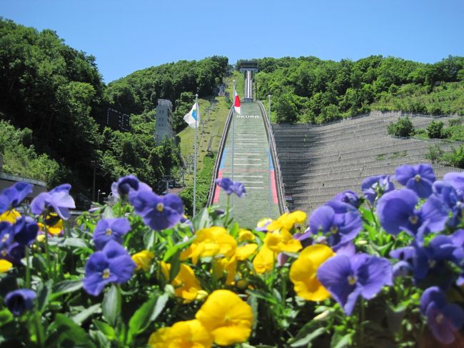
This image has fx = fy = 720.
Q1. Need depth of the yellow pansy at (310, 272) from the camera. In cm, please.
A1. Roughly 63.3 centimeters

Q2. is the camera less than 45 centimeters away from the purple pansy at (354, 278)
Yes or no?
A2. No

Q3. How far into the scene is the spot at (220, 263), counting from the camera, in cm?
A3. Roughly 63.9 centimeters

